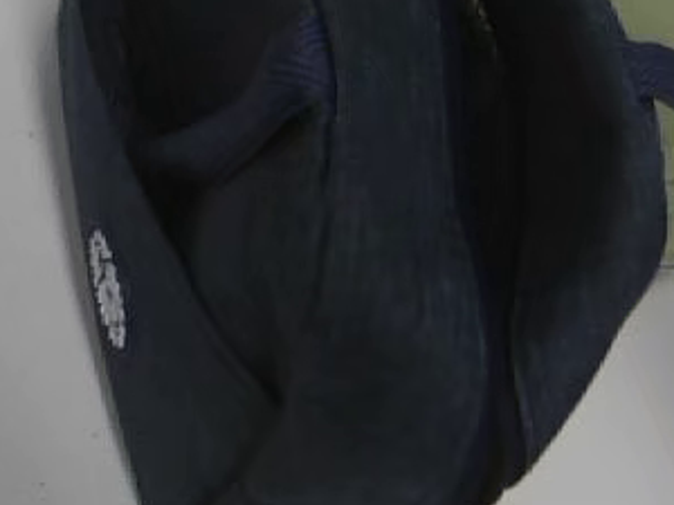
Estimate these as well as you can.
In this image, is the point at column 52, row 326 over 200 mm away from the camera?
Yes.
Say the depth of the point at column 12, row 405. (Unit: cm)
38.8 cm.
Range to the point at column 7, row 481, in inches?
14.9 in.
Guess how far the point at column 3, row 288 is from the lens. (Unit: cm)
40.5 cm.
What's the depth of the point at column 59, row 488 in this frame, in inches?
14.9 in.
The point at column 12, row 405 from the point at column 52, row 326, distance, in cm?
2.9 cm.
